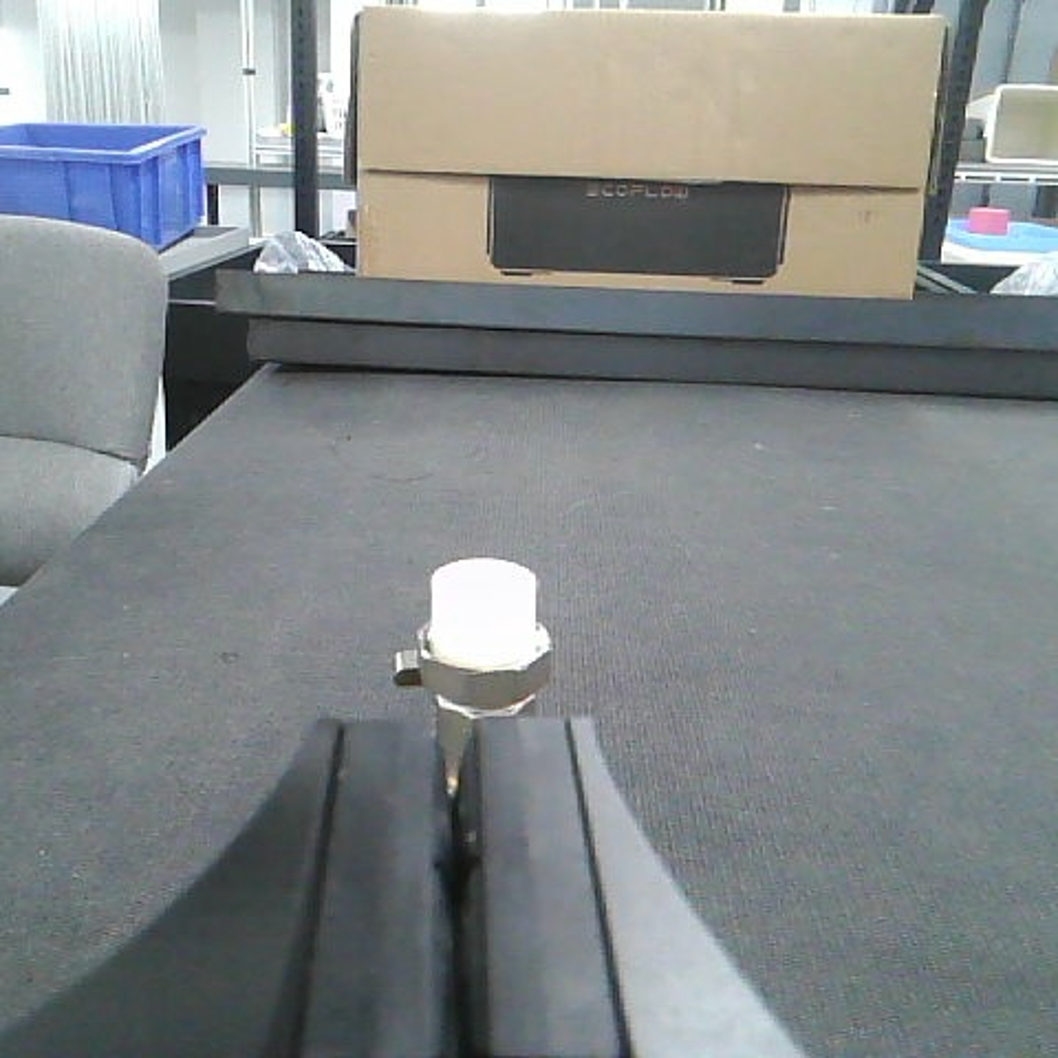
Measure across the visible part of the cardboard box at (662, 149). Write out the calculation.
Real span ≈ 52.2 cm
Endpoints: (351, 140), (931, 158)
Apparent span = √((931 - 351)² + (158 - 140)²) = 580 px
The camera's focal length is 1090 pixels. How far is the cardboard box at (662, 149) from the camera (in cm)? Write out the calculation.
Depth = focal length · real span / apparent span = 1090 · 52.2 / 580 = 98.1 cm
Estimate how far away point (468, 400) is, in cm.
83.0
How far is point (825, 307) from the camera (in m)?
0.906
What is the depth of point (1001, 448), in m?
0.763
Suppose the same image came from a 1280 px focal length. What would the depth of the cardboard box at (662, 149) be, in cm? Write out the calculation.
Depth = focal length · real span / apparent span = 1280 · 52.2 / 580 = 115.2 cm
